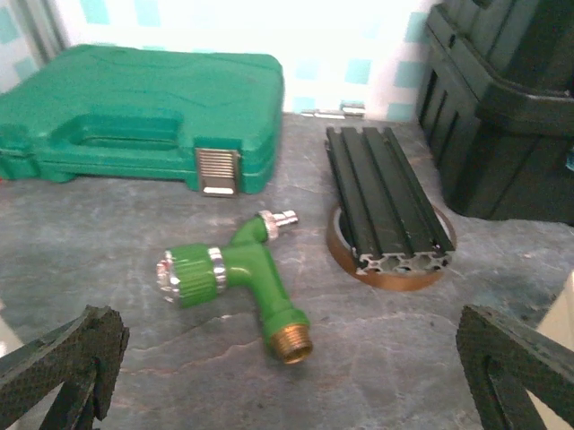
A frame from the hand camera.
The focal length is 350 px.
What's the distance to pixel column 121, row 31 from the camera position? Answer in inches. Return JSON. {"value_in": 16.1}
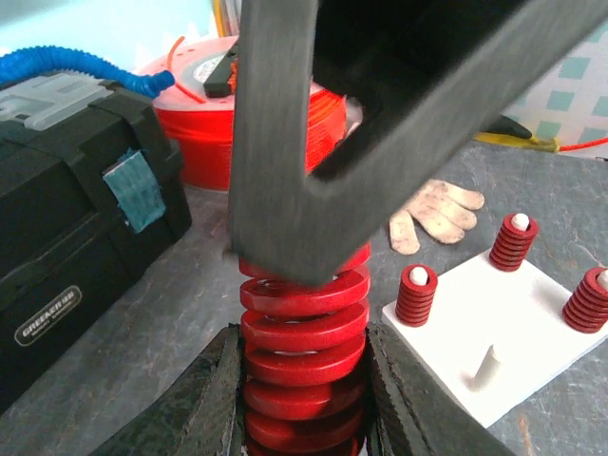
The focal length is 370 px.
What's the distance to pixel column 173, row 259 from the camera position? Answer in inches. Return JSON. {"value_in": 17.3}
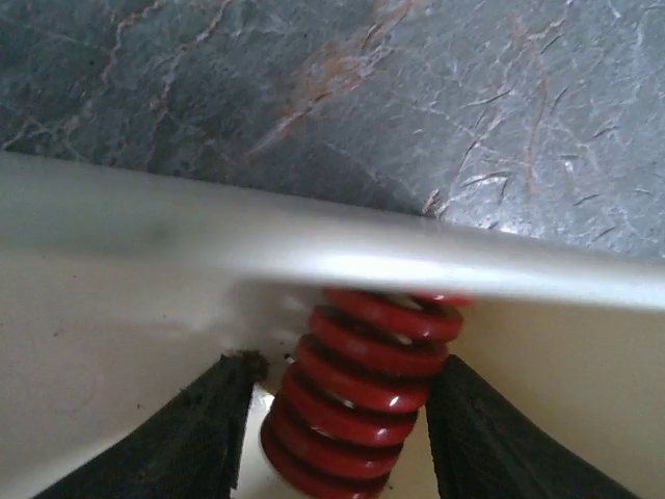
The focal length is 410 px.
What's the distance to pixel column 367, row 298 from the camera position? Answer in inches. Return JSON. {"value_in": 3.2}
